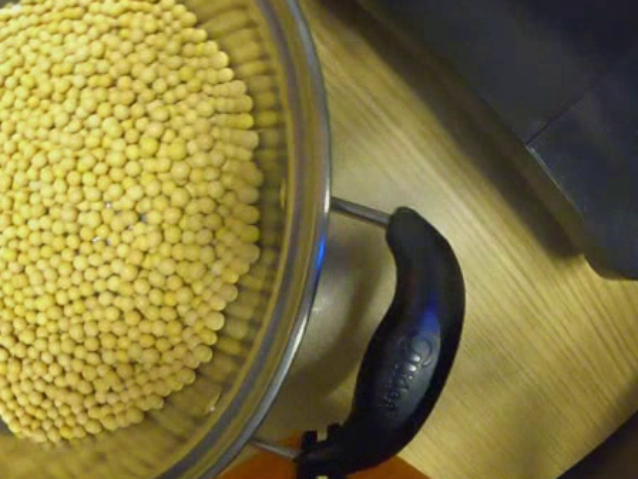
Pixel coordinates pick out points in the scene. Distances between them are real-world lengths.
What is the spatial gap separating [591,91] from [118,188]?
0.564 feet

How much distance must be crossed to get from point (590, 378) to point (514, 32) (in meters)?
0.17

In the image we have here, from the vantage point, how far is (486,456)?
181 mm

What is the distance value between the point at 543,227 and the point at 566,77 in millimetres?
73

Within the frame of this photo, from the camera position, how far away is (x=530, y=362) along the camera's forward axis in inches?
6.97

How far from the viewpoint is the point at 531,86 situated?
126mm

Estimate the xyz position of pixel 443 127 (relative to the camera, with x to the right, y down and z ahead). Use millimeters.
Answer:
(50, -50, 172)

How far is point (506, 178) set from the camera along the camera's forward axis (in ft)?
0.56

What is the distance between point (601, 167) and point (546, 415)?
0.13 m

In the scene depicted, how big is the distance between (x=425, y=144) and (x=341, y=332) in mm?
89

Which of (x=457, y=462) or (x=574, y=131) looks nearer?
(x=574, y=131)

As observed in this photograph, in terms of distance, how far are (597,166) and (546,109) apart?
1.07 inches

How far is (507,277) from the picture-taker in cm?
17.5

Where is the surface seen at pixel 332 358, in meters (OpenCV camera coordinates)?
(0.005, 0.052, 0.169)

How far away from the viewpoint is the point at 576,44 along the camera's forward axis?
0.12 meters

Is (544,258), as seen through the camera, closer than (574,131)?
No

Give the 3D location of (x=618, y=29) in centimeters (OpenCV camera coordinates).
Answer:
(11.0, -8.5, 12.2)

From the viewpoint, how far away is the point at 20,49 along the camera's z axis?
0.486ft

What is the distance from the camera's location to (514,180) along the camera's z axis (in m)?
0.17

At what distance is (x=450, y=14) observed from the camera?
0.13m

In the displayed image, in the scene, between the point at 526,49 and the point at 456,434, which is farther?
the point at 456,434
